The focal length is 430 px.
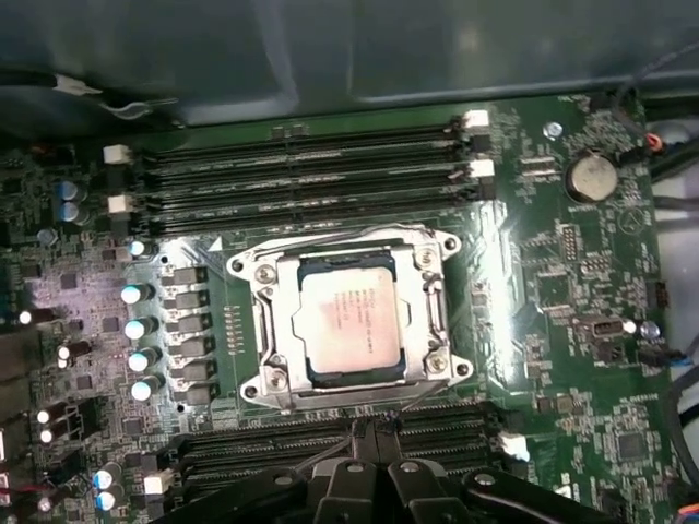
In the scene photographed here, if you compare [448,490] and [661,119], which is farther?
[661,119]

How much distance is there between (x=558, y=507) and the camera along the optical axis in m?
0.090

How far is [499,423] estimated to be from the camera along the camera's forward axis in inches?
7.17

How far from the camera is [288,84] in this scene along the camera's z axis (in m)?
0.166

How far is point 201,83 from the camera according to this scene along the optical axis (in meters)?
0.160

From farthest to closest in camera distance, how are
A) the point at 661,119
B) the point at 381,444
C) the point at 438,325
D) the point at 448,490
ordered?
the point at 661,119 → the point at 438,325 → the point at 381,444 → the point at 448,490

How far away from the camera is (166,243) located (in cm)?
19.1

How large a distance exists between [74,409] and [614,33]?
0.838ft

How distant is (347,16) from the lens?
4.88 inches

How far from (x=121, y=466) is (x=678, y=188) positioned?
0.972ft

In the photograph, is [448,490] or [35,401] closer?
[448,490]

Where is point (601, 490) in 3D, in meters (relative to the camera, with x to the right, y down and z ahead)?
(0.116, 0.102, 0.196)

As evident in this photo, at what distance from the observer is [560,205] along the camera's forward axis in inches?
7.72

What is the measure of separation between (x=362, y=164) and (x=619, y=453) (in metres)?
0.177

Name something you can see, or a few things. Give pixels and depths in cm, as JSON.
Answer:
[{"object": "green motherboard", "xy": [569, 328], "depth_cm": 19.6}, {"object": "cpu", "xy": [346, 324], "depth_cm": 18.5}]

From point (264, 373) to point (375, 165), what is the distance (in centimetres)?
10.3

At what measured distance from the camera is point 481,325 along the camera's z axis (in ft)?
0.639

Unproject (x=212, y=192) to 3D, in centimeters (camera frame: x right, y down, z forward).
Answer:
(-6.0, -3.3, 19.0)
